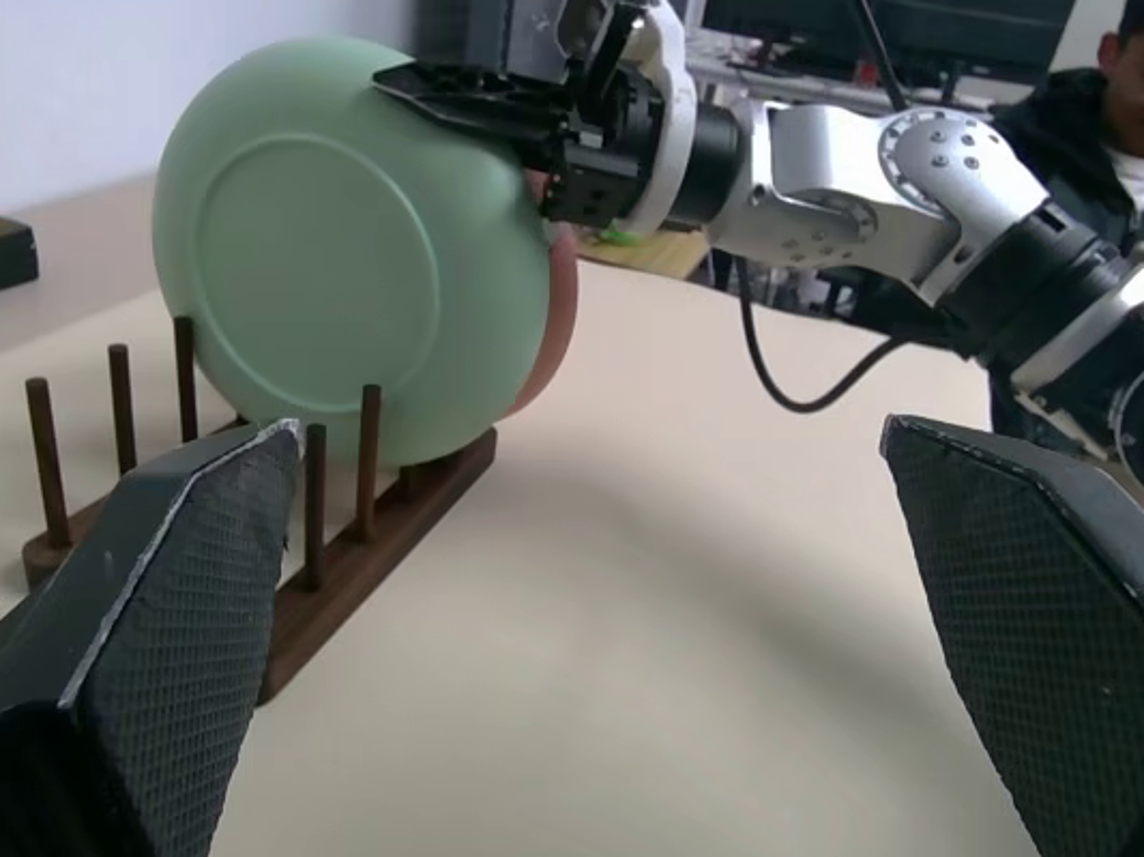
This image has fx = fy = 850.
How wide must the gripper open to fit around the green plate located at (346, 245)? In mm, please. 181mm
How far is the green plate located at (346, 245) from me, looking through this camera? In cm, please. 33.9cm
